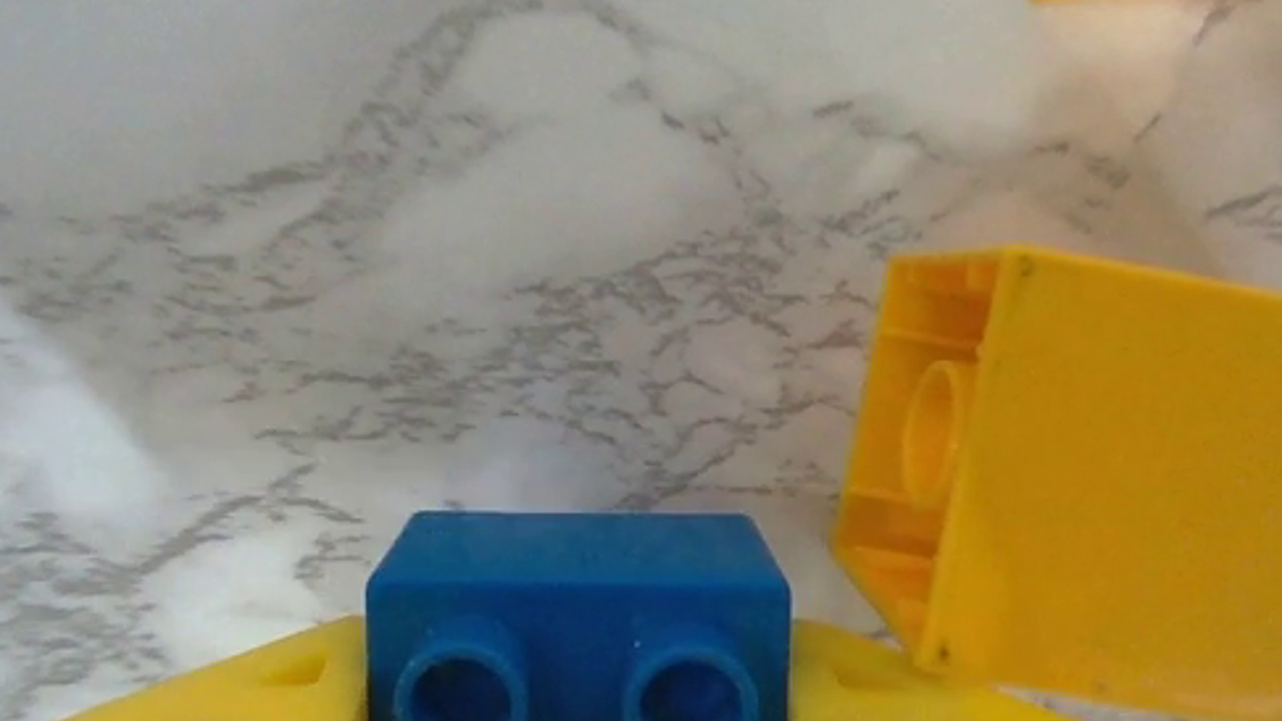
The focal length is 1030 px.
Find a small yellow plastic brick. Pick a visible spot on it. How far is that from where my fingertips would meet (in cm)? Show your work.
Where the fingertips would meet: at (578, 677), depth ≈ 9.5 cm
Small yellow plastic brick: at (1130, 485), depth ≈ 7.3 cm
Forward = object depth - fingertip depth = 7.3 - 9.5 = -2.2 cm
Right of the fingertips ≈ 3.9 cm
Down from the fingertips ≈ -2.0 cm
Total distance = √(forward² + right² + down²) = √((-2.2)² + 3.9² + (-2.0)²) = 4.9 cm
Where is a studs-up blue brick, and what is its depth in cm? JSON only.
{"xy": [580, 669], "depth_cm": 7.9}
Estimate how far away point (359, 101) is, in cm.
10.4
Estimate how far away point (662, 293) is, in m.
0.104
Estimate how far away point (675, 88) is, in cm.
10.3
